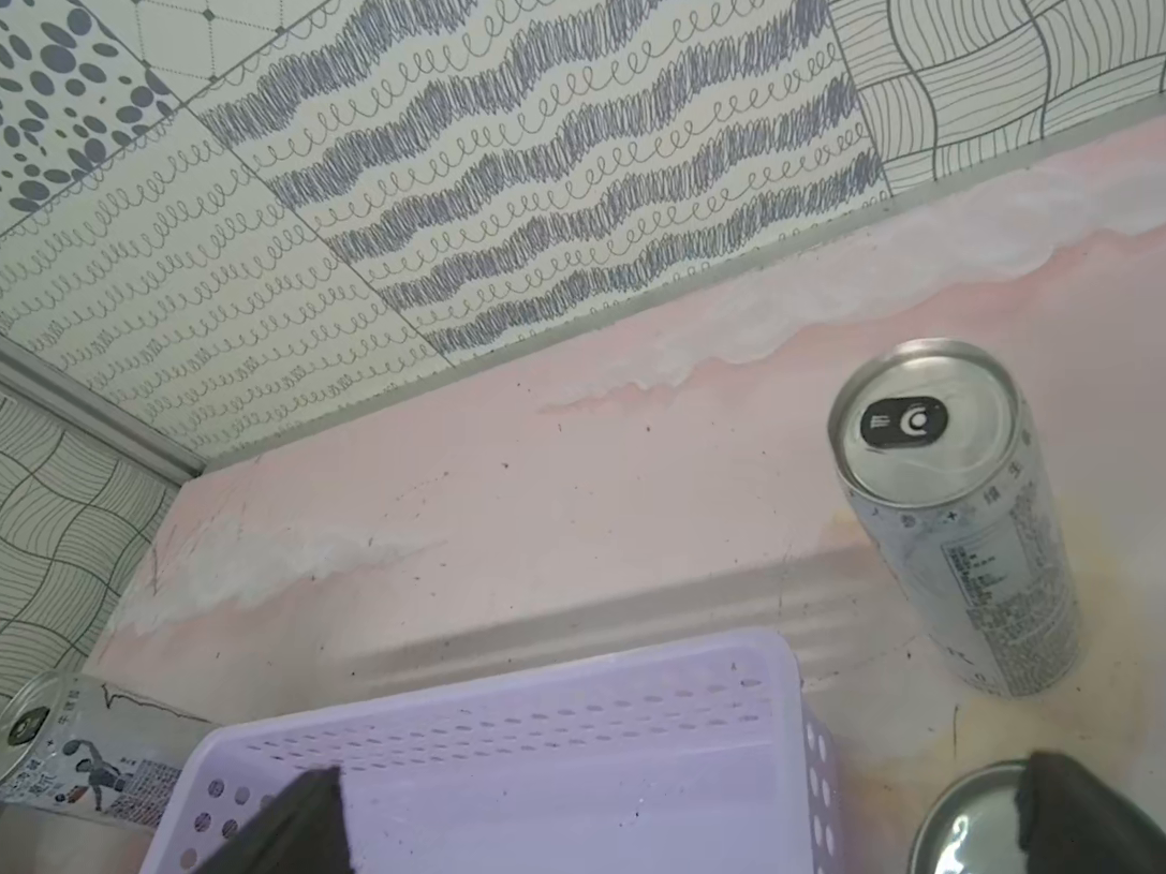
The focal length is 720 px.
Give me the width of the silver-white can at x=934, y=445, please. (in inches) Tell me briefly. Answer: Width-wise, the silver-white can at x=934, y=445 comes in at 2 inches.
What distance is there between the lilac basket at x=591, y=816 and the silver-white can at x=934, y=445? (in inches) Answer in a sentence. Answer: The distance of the lilac basket at x=591, y=816 from the silver-white can at x=934, y=445 is about 10 inches.
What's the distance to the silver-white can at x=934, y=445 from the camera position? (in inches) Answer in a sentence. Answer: From the viewpoint of this photo, the silver-white can at x=934, y=445 is 8 inches away.
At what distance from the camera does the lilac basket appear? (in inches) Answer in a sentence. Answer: The camera is separated from the lilac basket by 13 inches.
